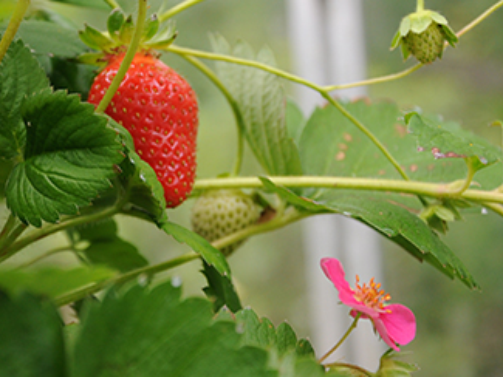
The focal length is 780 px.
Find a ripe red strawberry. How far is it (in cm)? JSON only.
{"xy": [155, 119], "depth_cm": 19.9}
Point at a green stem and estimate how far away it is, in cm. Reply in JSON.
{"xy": [175, 261], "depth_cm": 21.9}
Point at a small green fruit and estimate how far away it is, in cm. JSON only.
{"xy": [223, 215], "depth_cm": 24.0}
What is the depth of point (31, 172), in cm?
16.9
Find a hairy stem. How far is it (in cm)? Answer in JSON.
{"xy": [302, 82], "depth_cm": 21.5}
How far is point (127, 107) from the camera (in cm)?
19.7
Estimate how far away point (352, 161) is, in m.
0.270
